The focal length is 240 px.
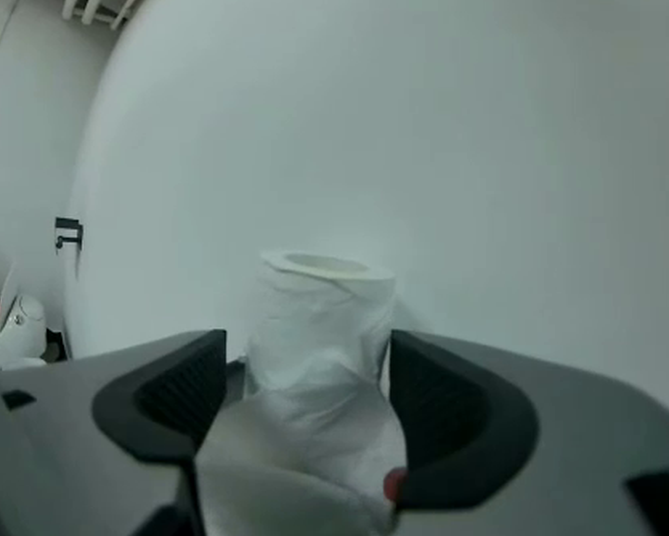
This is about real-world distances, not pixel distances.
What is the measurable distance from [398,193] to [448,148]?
0.117 ft

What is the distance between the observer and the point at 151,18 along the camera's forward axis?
422 millimetres

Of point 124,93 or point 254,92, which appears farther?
point 124,93

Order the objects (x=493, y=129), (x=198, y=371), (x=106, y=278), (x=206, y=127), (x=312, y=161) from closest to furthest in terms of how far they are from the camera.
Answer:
(x=198, y=371) < (x=493, y=129) < (x=312, y=161) < (x=206, y=127) < (x=106, y=278)

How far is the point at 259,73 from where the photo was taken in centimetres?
17.0

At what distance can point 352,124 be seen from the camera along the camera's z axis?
134 millimetres

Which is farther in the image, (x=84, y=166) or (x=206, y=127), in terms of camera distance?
(x=84, y=166)

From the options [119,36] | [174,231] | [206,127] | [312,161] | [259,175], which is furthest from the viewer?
[119,36]

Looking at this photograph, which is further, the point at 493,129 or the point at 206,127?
the point at 206,127

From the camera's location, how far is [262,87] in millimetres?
169

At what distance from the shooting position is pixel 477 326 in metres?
0.11

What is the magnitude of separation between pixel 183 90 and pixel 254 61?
15.6cm

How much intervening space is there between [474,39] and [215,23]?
1.169 ft

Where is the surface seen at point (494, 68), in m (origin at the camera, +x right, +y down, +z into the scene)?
(0.093, -0.102, 0.092)

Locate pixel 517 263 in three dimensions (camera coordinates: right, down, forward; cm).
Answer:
(8.6, 0.2, 10.3)

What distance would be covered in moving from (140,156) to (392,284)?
44.4 centimetres

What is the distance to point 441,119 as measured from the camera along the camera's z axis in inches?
4.34

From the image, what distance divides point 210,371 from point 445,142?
5.83 inches

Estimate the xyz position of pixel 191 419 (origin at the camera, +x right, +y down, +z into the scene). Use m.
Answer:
(-0.042, 0.050, 0.065)

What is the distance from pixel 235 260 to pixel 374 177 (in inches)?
5.05

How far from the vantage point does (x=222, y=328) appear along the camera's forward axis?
0.658 ft

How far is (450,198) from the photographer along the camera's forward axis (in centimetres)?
11.4

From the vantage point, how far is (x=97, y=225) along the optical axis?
46.1 cm
